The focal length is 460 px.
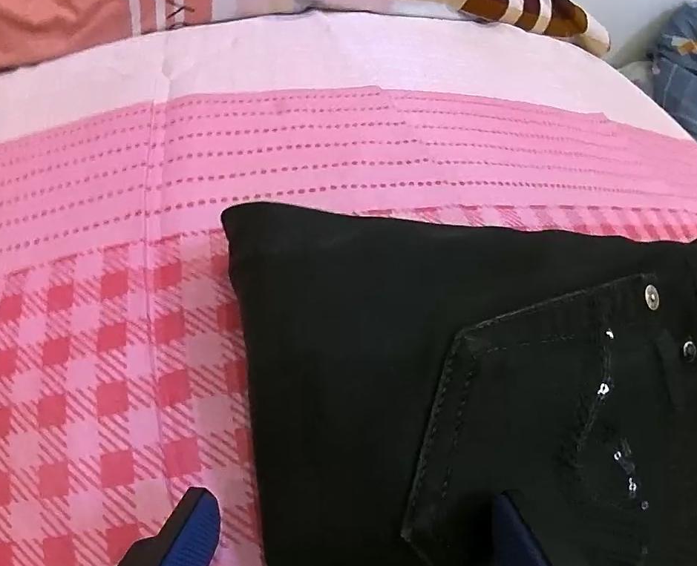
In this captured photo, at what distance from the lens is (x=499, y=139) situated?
30.0cm

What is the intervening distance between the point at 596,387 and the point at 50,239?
23.8 cm

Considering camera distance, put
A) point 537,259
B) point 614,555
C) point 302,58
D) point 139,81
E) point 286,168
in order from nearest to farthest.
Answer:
point 614,555 < point 537,259 < point 286,168 < point 139,81 < point 302,58

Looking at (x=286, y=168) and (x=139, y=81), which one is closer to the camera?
(x=286, y=168)

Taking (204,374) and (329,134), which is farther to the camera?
(329,134)

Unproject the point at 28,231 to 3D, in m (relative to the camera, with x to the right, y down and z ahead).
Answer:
(-0.159, -0.034, 0.189)

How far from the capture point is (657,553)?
11.1 cm

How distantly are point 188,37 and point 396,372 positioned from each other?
0.36 metres

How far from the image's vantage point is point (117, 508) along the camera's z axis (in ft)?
0.40

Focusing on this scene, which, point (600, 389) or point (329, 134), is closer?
point (600, 389)

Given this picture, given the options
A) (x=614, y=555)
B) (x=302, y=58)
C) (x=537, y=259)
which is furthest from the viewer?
(x=302, y=58)

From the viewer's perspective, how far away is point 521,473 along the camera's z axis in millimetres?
114

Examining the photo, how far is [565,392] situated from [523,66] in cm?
41.0

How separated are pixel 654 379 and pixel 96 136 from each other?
311 mm

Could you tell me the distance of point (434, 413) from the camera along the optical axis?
4.70 inches

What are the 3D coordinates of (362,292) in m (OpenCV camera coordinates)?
(0.004, 0.003, 0.144)

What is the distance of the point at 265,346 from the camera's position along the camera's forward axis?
0.460ft

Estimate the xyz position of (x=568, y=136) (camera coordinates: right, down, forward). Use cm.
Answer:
(17.8, -12.8, 33.3)

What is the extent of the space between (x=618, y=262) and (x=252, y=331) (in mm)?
138

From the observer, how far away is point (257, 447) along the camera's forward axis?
128 millimetres

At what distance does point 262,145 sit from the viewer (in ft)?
0.82

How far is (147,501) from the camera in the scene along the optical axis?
0.409ft

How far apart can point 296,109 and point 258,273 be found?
0.547 feet
